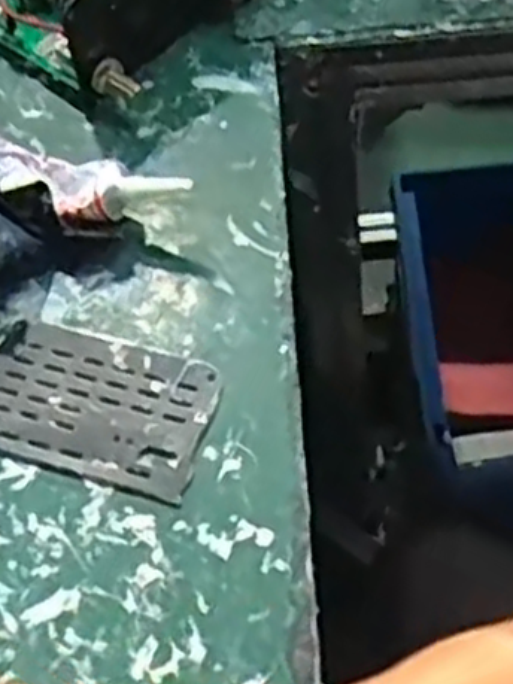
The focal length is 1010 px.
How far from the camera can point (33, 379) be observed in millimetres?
413

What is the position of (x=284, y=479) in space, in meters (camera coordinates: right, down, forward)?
(0.011, 0.050, 0.390)

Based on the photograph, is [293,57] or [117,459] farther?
[293,57]

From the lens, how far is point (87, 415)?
1.331 ft

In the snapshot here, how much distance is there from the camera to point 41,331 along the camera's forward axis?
42.4 cm

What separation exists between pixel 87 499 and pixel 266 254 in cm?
12.5

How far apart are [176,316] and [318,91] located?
0.179 metres

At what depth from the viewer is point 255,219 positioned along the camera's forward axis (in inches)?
17.58

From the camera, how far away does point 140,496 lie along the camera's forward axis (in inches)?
15.26

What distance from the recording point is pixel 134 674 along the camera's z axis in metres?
0.360

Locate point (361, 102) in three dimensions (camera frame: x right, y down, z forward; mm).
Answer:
(58, -132, 540)

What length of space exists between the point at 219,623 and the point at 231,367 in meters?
0.097

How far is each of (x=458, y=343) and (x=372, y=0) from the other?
59.3 centimetres

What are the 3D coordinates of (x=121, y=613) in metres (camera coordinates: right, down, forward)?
(-0.046, 0.092, 0.370)

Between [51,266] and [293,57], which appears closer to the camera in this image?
[51,266]

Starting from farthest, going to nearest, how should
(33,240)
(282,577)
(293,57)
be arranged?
(293,57)
(33,240)
(282,577)

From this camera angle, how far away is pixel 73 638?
36.7 cm

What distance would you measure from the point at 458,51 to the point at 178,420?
24.5 cm

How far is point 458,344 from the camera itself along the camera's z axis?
41.17 inches

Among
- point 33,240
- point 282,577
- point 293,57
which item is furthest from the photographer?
point 293,57

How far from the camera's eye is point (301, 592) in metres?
0.369

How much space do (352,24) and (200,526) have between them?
0.262 meters
